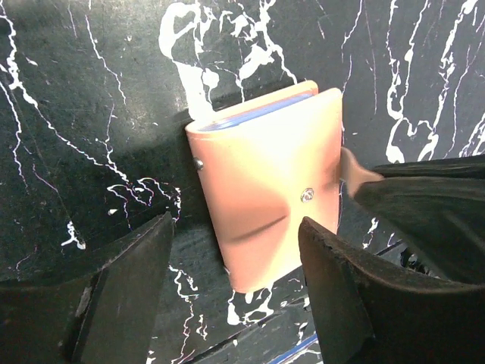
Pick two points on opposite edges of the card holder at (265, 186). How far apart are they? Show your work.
Real size ≈ 7.4 cm
Opposite edges: (207, 207), (338, 169)
Size in pixels = √((338 - 207)² + (207 - 169)²) = 136 px
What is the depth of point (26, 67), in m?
0.098
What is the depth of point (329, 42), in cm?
15.1
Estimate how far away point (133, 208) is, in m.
0.138
